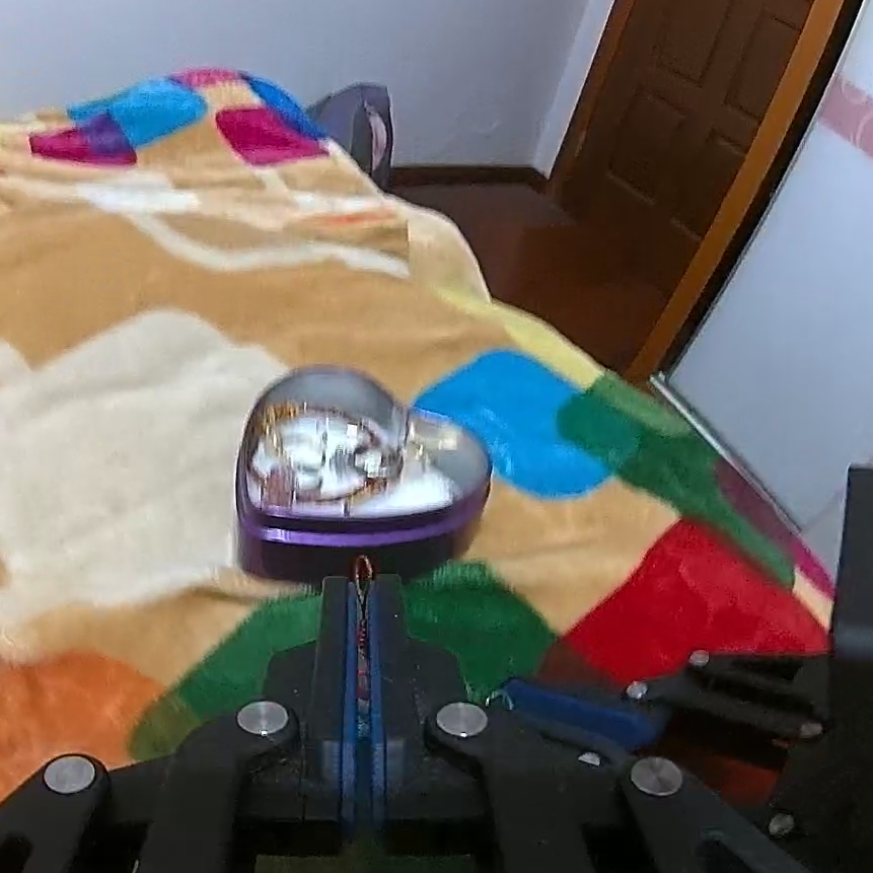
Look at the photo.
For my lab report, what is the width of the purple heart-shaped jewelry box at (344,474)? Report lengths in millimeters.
roughly 95mm
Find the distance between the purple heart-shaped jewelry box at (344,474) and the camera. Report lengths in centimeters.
roughly 24.4cm
